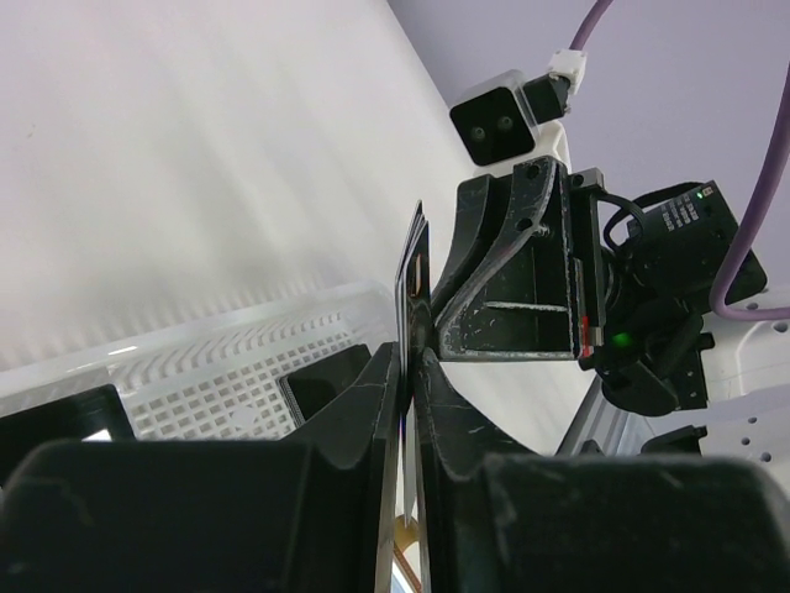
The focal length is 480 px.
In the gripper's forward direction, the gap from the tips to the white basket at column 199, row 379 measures 6 cm.
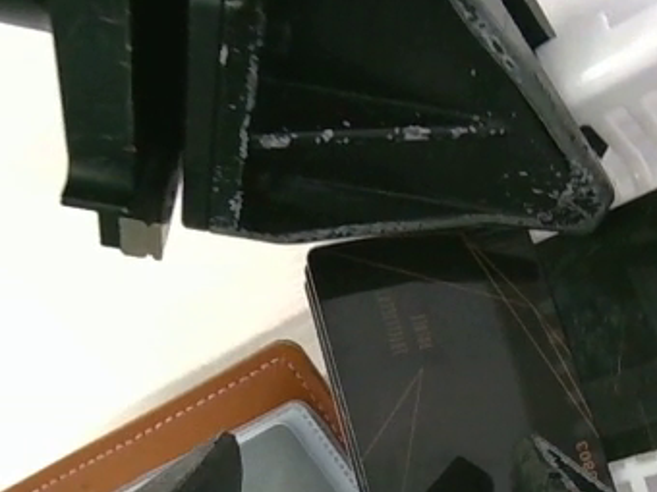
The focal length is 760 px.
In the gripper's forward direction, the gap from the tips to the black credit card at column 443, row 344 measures 2 cm.
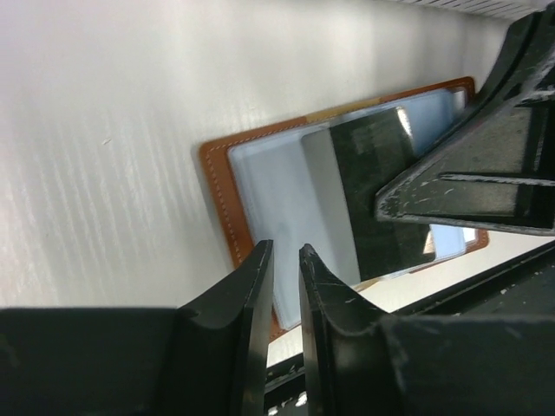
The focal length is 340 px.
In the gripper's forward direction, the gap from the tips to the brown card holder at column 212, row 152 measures 3 cm.
